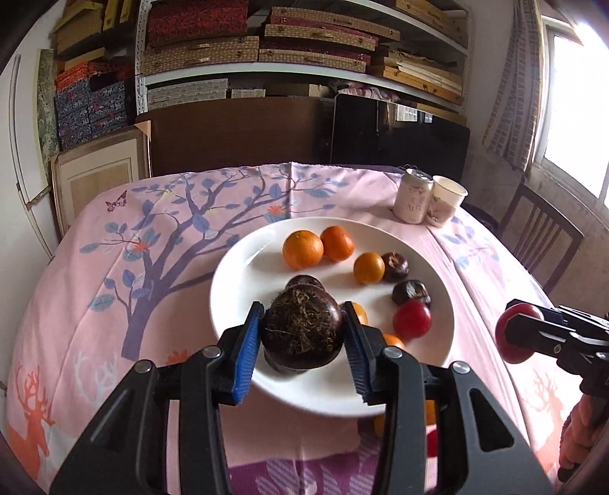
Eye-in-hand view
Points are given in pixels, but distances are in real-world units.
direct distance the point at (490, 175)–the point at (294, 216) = 146 cm
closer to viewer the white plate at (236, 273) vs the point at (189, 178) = the white plate at (236, 273)
